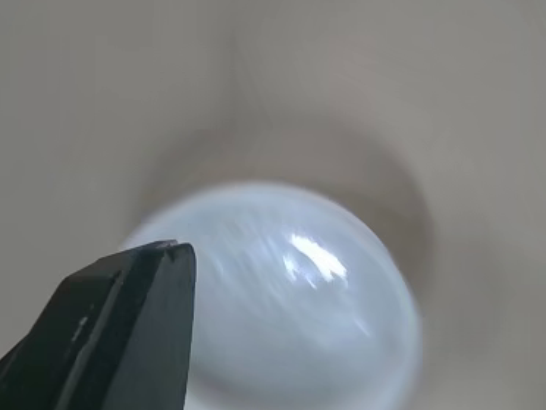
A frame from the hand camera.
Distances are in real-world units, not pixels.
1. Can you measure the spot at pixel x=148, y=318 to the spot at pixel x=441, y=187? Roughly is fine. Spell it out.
three inches
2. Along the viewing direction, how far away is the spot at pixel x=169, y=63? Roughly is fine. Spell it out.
five inches
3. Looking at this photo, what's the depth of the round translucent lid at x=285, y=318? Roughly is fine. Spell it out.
five inches
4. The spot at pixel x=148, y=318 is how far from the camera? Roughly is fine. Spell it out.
three inches
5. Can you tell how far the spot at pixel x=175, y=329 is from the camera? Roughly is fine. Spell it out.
three inches
